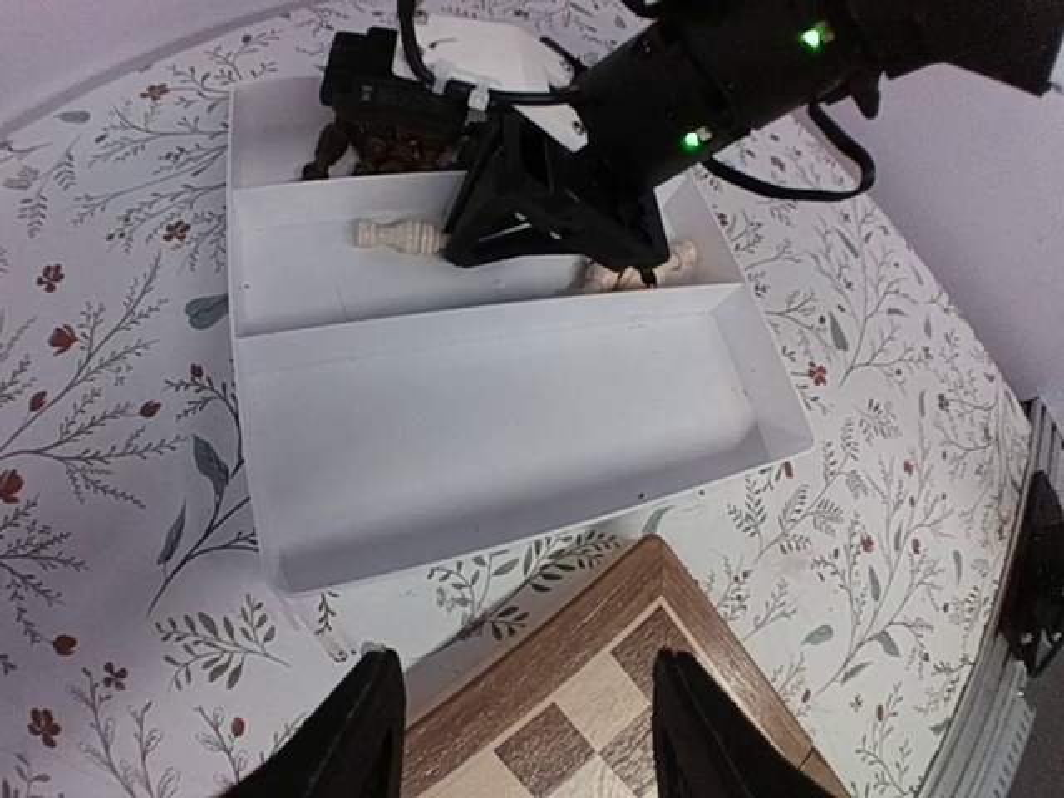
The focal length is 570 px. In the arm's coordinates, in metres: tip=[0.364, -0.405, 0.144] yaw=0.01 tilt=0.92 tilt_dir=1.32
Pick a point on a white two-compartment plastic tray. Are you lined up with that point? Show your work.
White two-compartment plastic tray: at (438, 411)
Spot straight below the gripper: (422, 653)
Offset right in the picture ≈ 0.001 m
Offset up in the picture ≈ 0.105 m
Picture right, in the arm's axes = (cos(yaw), sin(yaw)) = (cos(0.01), sin(0.01)) = (1.000, 0.010)
Picture up, in the arm's axes = (-sin(yaw), cos(yaw)) = (-0.010, 1.000)
Move = offset right × picture right + offset up × picture up = 0.001 × (1.000, 0.010) + 0.105 × (-0.010, 1.000) = (0.000, 0.105) m
Goal = tip + move = (0.364, -0.405) + (0.000, 0.105) = (0.364, -0.300) m
Distance to move = √(0.000² + 0.105²) = 0.105 m
Lined up (within 0.02 m)? 0.105 ≥ 0.02, so no
